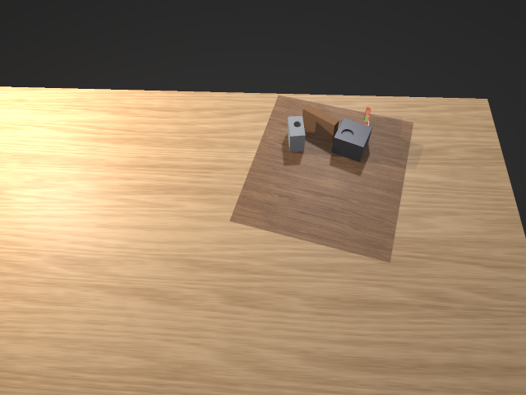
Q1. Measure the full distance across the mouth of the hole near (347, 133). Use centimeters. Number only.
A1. 3.1

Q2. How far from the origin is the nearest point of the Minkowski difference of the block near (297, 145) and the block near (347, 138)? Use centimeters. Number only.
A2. 7.1

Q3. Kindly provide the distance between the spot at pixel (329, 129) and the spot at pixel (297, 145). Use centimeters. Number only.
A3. 9.1

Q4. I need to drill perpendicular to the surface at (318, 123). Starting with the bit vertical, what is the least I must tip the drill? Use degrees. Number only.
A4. 90

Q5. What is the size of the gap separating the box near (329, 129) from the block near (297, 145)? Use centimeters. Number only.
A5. 2.0

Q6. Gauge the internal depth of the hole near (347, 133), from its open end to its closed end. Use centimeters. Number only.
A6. 0.5

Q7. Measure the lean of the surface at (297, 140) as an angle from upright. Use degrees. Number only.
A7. 1

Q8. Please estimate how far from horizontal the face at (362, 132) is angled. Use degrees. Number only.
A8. 0

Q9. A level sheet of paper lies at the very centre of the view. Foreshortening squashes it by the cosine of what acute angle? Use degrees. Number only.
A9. 32

